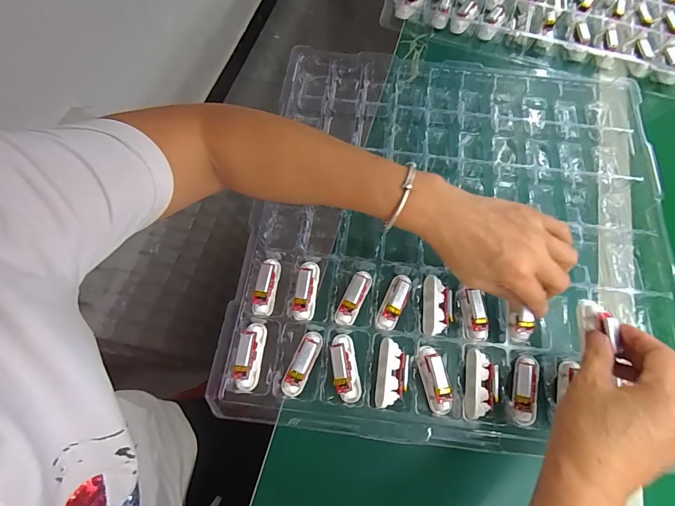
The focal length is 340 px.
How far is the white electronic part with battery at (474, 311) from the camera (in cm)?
35.0
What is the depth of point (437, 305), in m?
0.351
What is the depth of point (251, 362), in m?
0.325
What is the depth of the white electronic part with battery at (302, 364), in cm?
33.1
